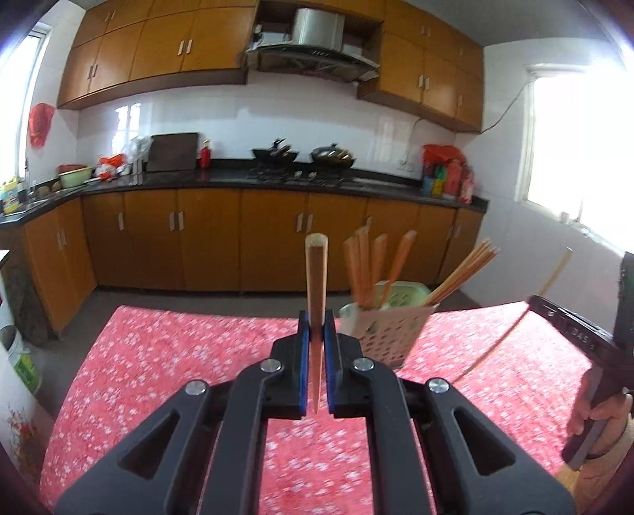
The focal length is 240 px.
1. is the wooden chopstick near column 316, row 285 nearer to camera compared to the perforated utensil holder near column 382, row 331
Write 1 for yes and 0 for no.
1
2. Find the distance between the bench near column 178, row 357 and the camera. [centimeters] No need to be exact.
approximately 34 centimeters
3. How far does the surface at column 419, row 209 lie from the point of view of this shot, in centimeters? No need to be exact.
approximately 160 centimeters
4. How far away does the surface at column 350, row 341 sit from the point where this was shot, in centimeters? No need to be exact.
approximately 10 centimeters
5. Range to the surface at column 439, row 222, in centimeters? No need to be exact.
approximately 168 centimeters
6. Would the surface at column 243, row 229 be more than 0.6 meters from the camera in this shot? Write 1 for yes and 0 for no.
1
